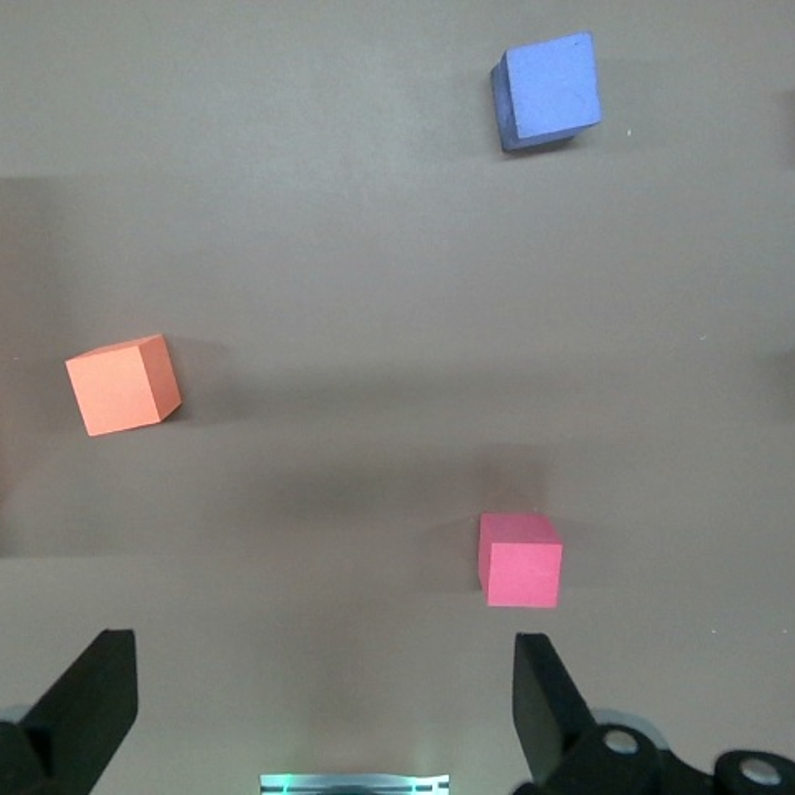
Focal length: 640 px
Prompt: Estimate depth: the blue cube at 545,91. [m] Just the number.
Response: 0.436

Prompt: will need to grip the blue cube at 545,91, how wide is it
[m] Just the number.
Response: 0.072

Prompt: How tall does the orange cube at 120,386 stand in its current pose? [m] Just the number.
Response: 0.066

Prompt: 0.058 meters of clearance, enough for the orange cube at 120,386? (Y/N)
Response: N

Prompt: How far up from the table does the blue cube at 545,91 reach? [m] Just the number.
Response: 0.065

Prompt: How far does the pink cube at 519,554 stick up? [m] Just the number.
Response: 0.061

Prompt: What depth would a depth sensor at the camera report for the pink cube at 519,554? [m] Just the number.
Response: 0.529

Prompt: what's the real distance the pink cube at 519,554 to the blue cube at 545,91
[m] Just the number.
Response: 0.350

